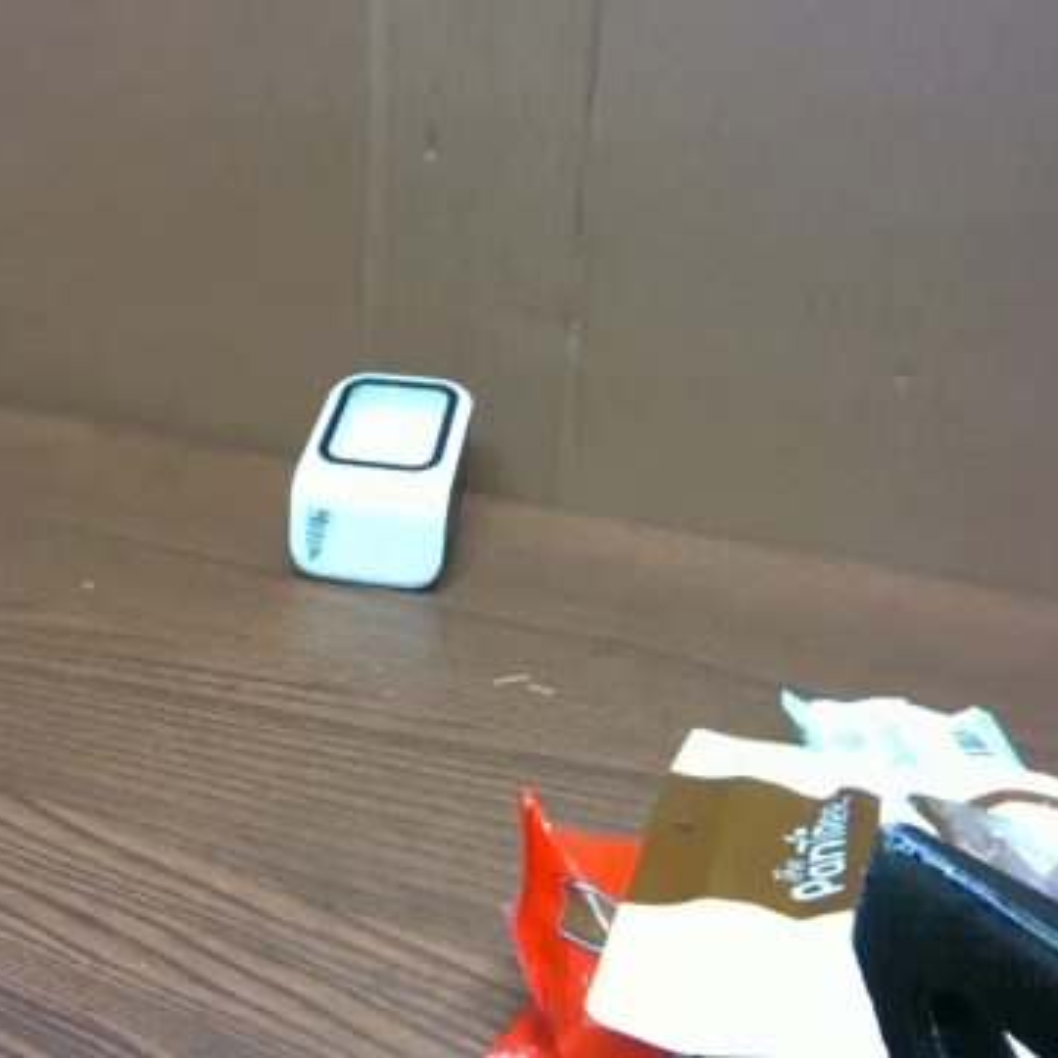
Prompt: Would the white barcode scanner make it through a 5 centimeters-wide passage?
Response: No.

